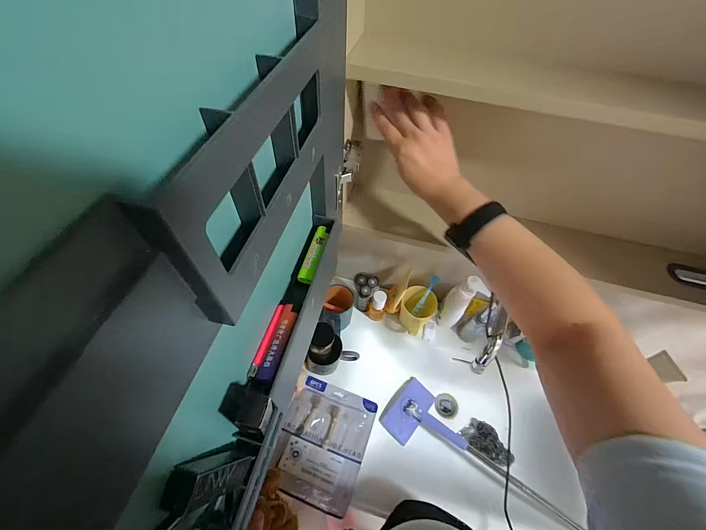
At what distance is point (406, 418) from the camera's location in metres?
0.789

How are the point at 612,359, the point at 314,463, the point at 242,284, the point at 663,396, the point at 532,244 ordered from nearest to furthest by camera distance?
the point at 242,284
the point at 663,396
the point at 612,359
the point at 532,244
the point at 314,463

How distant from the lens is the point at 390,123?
1.288 ft

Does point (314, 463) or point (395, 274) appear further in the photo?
point (395, 274)

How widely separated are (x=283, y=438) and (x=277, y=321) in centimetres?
47.6

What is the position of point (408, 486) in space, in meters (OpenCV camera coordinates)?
(0.138, 0.551, 0.751)

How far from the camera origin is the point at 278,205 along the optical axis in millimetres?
208

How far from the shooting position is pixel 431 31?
47.2cm

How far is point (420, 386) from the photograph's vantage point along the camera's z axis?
0.842 meters

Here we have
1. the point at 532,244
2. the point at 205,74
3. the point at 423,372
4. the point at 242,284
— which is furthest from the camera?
the point at 423,372

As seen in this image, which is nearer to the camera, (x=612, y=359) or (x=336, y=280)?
(x=612, y=359)

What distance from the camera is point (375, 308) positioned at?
2.513 ft

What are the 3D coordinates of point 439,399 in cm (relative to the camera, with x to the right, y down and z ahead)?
(24.3, 37.8, 84.7)

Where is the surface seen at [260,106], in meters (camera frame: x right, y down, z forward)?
(-0.047, -0.081, 0.154)

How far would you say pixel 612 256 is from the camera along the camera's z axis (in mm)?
661

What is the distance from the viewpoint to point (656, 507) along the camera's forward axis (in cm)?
18.3

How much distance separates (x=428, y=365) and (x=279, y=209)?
757 mm

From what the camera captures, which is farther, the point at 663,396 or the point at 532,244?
the point at 532,244

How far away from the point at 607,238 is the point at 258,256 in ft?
2.553

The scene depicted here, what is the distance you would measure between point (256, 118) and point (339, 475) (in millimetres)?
638

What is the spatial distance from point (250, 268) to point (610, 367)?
30.8 cm

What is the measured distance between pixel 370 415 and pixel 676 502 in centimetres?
55.4

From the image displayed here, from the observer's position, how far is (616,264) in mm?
662
